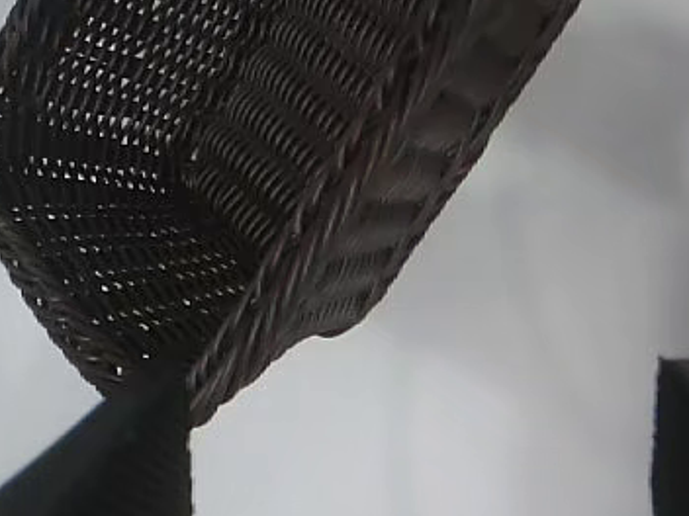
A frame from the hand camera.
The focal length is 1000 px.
Is the spot at (688, 159) at less than 27 inches from the camera? Return a boolean.
true

distance camera the spot at (304, 45)
I need it in inches.
16.3 inches

Is the spot at (222, 473) more in the foreground than the spot at (437, 415)? Return a boolean.
false

Could you work out the distance between the spot at (304, 45) and the spot at (222, 473) (inches)?
7.1 inches

What's the range from the camera to the spot at (480, 515) (inches)?
13.6 inches

How far is it from the spot at (688, 159) over to the spot at (437, 415) (inches)?
4.9 inches

What is the true 3D distance from the spot at (167, 278) to the spot at (453, 221) (inches)?
4.3 inches

I'd like the distance from the camera to the spot at (167, 278). I need it in inches.
15.0 inches

